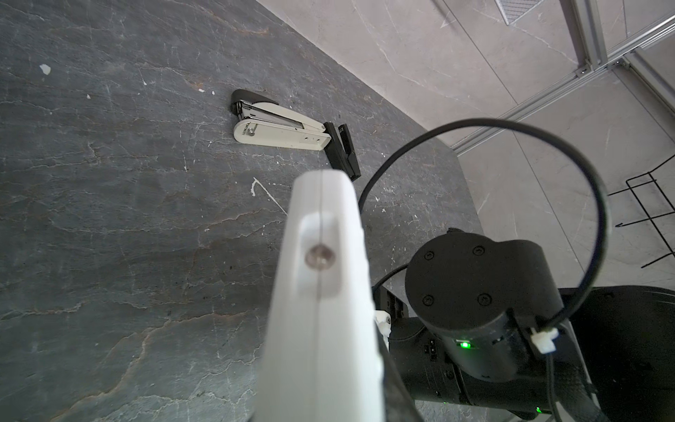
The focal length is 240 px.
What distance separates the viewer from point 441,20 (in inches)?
21.63

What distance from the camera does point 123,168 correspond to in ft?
0.739

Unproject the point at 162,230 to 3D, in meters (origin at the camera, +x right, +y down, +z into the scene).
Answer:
(-0.167, 0.028, 0.226)

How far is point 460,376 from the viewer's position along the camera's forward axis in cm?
16.5

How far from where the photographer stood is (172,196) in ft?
0.796

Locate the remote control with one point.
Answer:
(321, 292)

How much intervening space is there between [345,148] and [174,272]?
0.303 m

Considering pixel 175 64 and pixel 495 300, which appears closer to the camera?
pixel 495 300

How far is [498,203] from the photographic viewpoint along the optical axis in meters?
0.811

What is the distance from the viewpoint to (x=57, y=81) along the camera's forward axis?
0.219 meters

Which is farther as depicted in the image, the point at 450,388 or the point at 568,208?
the point at 568,208

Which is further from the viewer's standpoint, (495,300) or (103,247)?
(103,247)

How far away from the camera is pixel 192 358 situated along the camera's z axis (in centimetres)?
20.4

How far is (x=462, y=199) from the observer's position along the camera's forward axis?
77.3cm

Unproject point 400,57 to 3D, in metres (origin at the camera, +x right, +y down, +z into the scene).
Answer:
(0.166, -0.345, 0.613)

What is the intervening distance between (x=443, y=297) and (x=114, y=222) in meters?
0.265

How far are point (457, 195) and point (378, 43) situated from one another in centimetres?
47.7

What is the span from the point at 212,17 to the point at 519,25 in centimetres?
68.6
